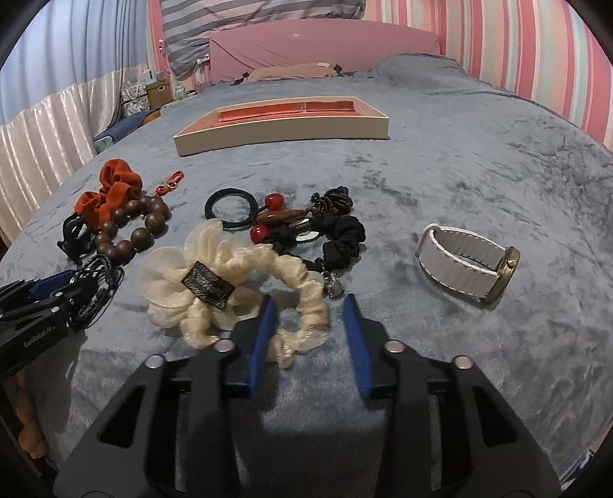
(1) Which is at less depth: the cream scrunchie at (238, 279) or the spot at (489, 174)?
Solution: cream scrunchie at (238, 279)
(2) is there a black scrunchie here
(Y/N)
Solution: Y
